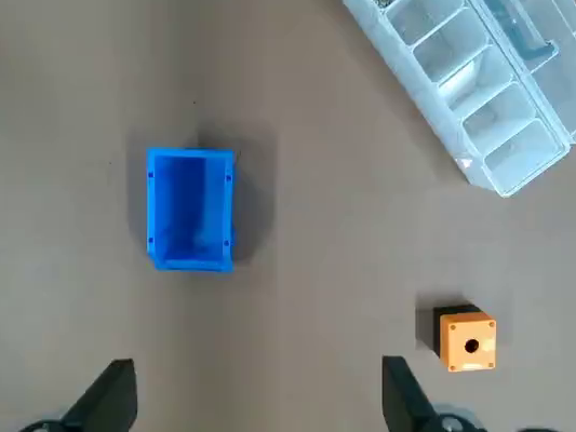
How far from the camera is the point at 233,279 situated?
2.151ft

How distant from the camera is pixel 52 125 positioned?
61.4 cm

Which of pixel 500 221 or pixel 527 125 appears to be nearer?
pixel 527 125

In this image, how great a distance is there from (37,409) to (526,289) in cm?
81.9

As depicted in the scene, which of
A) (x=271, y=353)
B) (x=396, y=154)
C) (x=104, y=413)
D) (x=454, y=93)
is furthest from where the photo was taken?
(x=271, y=353)

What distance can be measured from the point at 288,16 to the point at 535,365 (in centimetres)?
67.6

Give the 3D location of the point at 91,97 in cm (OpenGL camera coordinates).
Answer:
(-28.9, 17.4, -60.9)

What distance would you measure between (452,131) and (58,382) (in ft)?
2.352

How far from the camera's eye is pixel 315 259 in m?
0.653

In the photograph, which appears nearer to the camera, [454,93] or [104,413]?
[104,413]

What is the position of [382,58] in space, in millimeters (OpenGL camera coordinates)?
(137, 229, -606)

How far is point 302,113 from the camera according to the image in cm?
61.7

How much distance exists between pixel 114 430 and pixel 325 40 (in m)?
0.583

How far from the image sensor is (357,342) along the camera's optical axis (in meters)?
0.676

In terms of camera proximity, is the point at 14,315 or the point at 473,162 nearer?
the point at 473,162

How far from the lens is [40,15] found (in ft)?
1.934

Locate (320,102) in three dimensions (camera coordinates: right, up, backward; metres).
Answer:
(0.048, 0.168, -0.615)

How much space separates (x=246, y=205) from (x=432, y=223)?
0.287 m

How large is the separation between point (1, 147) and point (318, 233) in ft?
1.618

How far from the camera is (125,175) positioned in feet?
2.058

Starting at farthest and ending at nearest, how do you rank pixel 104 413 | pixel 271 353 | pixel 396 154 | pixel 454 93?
pixel 271 353 > pixel 396 154 > pixel 454 93 > pixel 104 413

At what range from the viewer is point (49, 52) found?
59.8cm

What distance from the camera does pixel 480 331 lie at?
0.610 m
